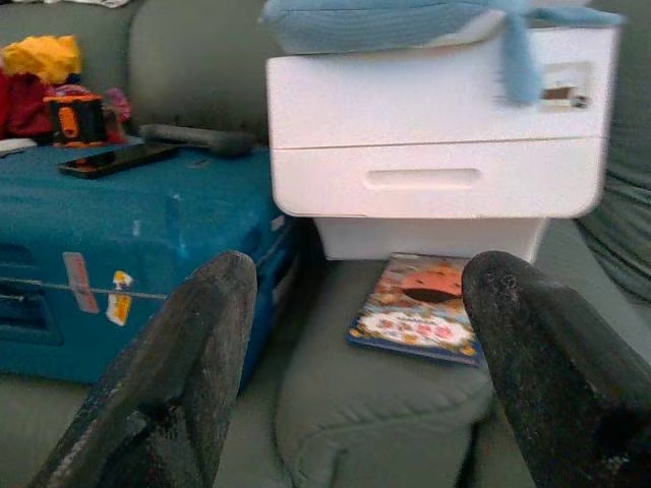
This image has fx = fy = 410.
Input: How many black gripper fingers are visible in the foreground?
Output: Two black gripper fingers are visible in the foreground.
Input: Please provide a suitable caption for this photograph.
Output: A robotic gripper faces a sofa holding various household items.
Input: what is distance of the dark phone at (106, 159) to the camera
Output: 58.5 centimeters
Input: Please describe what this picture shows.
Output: The picture shows two dark gripper fingers in front of a greyish-green sofa, on which rest a blue case with assorted items on top, a white container with a light blue item on it, and a colourful book or booklet.
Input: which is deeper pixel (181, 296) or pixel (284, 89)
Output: Pixel (284, 89)
